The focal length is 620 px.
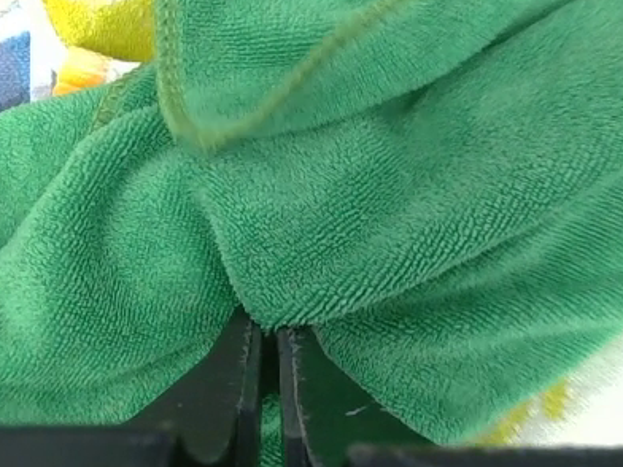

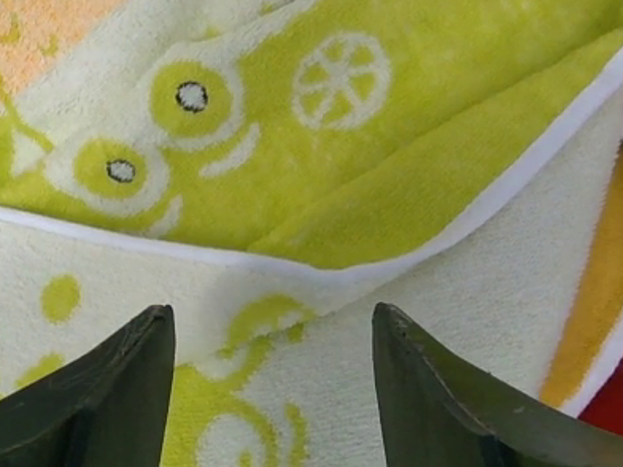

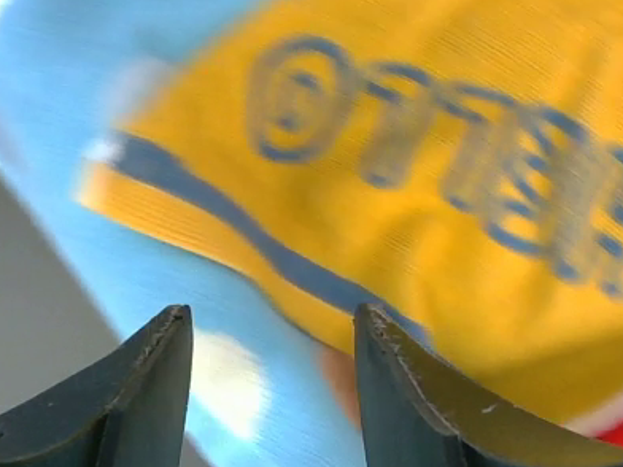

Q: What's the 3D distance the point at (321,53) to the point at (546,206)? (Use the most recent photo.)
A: It's about 94 mm.
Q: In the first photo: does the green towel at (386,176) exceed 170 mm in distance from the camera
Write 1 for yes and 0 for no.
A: 0
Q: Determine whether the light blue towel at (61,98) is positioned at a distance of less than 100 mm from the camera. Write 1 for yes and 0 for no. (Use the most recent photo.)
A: 0
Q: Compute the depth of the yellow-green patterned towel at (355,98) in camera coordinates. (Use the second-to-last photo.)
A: The depth is 188 mm.
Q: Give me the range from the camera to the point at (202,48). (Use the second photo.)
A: The point at (202,48) sits about 187 mm away.
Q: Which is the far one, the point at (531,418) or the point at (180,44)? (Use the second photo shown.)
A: The point at (180,44) lies farther out.
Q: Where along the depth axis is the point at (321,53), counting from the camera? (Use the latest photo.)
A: 218 mm.
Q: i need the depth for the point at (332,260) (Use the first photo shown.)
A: Its depth is about 127 mm.
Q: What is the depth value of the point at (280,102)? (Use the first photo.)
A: Around 135 mm.
